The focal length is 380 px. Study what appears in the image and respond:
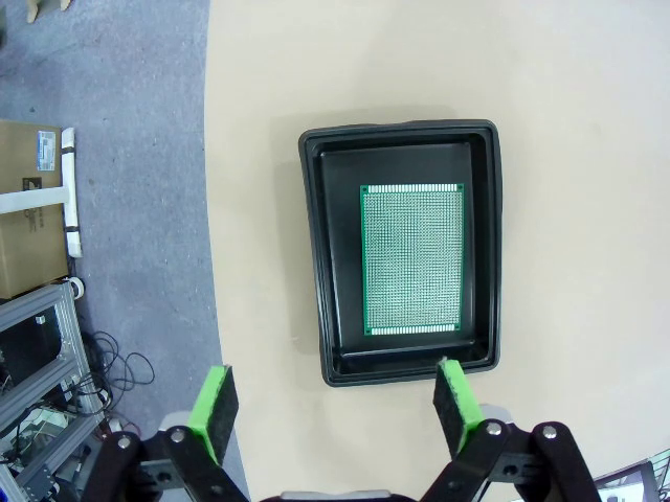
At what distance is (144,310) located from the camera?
1240 mm

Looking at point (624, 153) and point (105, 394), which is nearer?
point (624, 153)

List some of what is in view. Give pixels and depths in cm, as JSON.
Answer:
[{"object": "loaded ESD tray", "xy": [335, 261], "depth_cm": 28.6}]

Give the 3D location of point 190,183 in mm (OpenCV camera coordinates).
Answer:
(-466, -232, 1133)

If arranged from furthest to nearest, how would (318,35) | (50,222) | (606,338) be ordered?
(50,222), (606,338), (318,35)

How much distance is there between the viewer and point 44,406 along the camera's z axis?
3.817 ft

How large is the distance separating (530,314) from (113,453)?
0.313 m

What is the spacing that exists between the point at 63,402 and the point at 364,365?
1.441 metres

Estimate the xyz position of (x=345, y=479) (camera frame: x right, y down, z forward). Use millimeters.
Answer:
(11, 228, 339)

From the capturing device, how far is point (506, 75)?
25.3 centimetres

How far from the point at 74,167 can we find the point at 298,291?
1.306 metres

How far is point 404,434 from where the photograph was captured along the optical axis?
0.323 m

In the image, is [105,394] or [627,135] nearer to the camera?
[627,135]

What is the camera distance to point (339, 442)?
0.328 metres

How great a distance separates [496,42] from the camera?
0.247m

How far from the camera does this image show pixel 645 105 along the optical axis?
0.810ft

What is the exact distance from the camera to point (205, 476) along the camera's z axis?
0.253 ft

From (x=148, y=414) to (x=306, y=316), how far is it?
1435 millimetres
